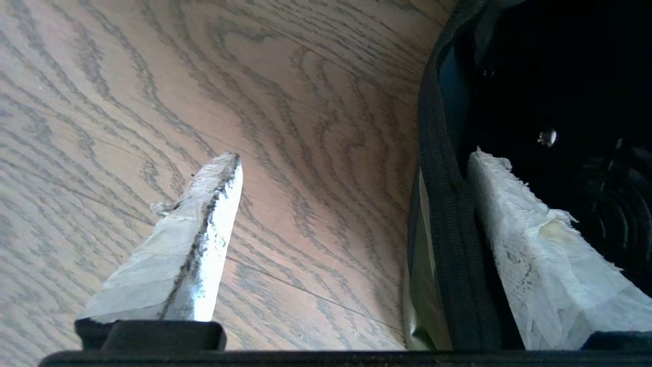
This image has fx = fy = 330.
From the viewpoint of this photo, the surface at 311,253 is 0.207m away.
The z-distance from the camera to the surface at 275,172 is 0.192m.
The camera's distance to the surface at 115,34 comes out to 0.168m.
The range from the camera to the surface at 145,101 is 0.177m.
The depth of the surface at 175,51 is 0.172m.
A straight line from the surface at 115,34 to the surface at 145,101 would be 0.035m long.
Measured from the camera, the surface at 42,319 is 0.204m away.
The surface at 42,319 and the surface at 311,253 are 0.173m apart.
